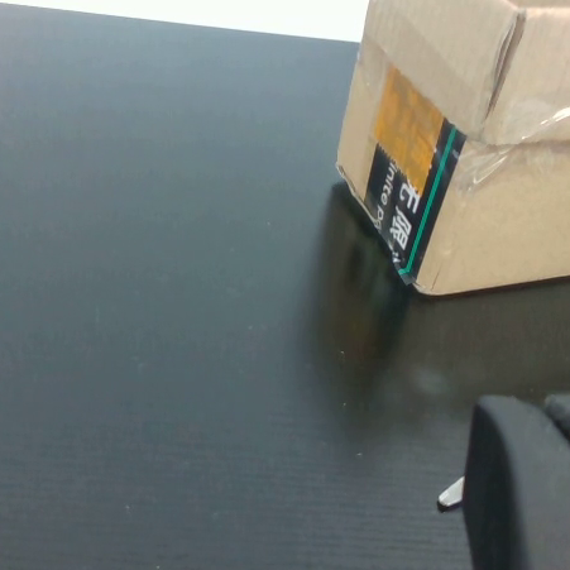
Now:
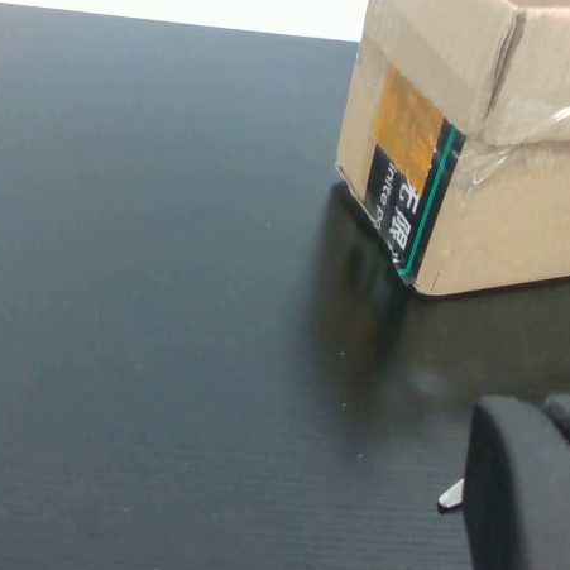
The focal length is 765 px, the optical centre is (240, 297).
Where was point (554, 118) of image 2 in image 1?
[554, 117]
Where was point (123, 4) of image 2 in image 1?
[124, 4]
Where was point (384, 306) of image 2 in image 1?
[385, 305]
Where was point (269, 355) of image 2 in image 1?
[270, 354]
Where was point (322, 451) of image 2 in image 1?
[323, 450]
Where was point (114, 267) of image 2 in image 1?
[115, 266]
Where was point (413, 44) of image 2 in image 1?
[414, 45]
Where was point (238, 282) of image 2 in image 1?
[239, 281]
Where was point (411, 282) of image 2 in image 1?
[411, 281]
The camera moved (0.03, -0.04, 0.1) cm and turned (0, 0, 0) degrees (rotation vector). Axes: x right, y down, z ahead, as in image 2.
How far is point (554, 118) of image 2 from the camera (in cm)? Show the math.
Match in image 1: (554, 117)
Lens distortion: small
Corrected for the turn = (554, 117) rotated by (0, 0, 0) degrees = (554, 117)
Disparity in y = 117 - 118 = -1 px, too small to triangulate
Estimated depth ≈ 28.6 cm
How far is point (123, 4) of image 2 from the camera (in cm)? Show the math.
Match in image 1: (124, 4)
Lens distortion: small
Corrected for the turn = (124, 4) rotated by (0, 0, 0) degrees = (124, 4)
Disparity in x = 124 - 123 = 1 px, too small to triangulate
Estimated depth ≈ 55.4 cm
